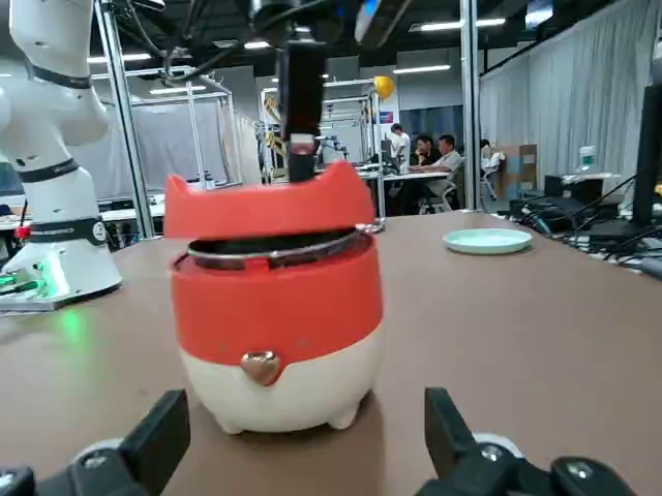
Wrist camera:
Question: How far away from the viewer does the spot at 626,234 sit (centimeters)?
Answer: 83.7

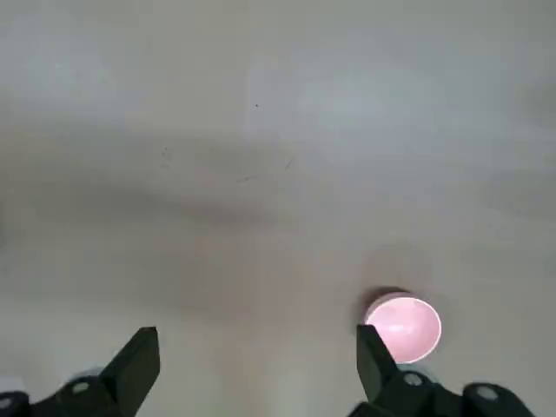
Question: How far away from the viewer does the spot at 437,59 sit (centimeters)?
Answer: 47.4

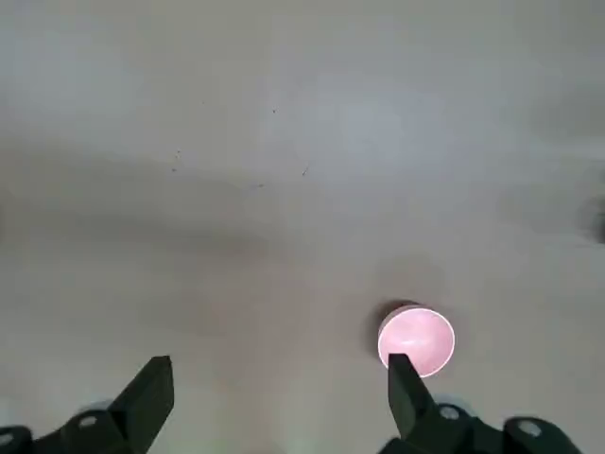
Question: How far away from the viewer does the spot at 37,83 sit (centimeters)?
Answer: 52.3

